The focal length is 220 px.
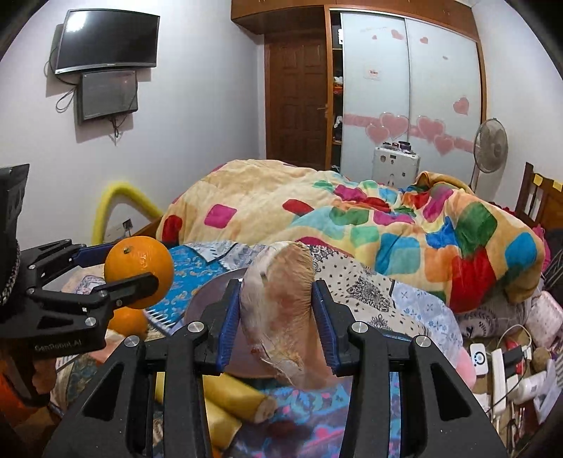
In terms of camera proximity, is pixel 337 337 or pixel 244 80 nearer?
pixel 337 337

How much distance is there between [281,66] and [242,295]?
287.3cm

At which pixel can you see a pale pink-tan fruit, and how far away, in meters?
(278, 303), 0.109 meters

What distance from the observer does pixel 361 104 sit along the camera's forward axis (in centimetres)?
156.4

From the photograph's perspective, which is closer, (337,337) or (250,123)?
(337,337)

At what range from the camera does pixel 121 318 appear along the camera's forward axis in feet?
0.684

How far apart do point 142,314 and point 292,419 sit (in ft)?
0.724

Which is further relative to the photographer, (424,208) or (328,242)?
(424,208)

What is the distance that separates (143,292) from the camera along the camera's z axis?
0.132m

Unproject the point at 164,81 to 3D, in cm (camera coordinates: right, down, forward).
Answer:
(-79.2, -108.6, 112.8)

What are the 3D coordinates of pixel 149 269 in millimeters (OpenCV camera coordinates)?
(-96, 27, 144)

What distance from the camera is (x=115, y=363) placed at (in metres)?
0.050

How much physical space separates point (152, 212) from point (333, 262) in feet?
4.403

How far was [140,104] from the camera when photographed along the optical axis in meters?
1.028

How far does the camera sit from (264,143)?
267.8 centimetres

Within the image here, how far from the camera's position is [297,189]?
771 mm

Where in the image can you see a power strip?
(500, 373)

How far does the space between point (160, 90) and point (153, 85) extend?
0.076 meters

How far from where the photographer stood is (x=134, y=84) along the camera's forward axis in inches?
33.87
